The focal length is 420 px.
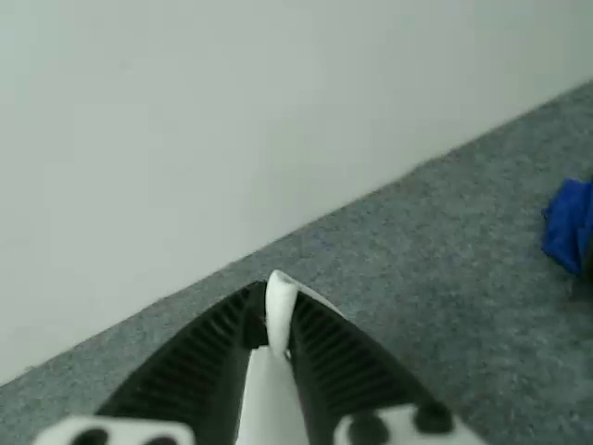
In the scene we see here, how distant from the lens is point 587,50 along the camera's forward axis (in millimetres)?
606

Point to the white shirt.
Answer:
[271,400]

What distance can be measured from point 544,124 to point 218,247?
496mm

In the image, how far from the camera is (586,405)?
0.347m

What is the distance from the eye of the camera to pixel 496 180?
556 millimetres

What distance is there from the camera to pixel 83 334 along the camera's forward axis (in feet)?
1.832

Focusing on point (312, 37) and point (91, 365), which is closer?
point (312, 37)

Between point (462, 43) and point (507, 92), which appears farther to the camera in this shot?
point (507, 92)

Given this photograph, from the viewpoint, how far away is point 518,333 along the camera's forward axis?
1.333 feet

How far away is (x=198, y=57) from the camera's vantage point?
1.384 ft

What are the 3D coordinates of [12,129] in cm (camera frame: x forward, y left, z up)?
(39.2, 26.5, 8.9)

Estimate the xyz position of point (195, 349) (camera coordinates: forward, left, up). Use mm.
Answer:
(100, 24, -30)

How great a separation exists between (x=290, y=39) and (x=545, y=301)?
0.374 meters

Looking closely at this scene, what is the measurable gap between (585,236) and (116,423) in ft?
1.554

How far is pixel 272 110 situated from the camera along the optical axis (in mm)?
482

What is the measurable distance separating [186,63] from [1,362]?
0.444 metres

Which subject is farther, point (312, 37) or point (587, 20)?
point (587, 20)

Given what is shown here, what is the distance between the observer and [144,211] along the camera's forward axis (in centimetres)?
49.4
